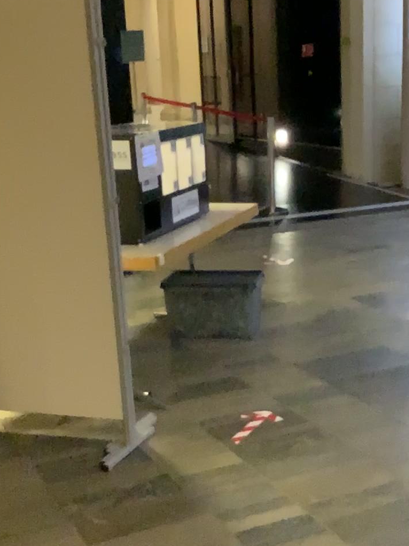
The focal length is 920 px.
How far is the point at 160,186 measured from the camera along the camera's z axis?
480 cm

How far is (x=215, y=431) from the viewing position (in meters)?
4.00

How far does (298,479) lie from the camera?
349 cm

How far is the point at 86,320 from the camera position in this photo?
150 inches

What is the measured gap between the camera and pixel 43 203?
377 centimetres

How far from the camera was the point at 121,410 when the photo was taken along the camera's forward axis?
3.90m

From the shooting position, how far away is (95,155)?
3636 mm

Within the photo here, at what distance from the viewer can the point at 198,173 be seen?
16.3ft

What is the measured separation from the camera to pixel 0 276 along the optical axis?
3930mm
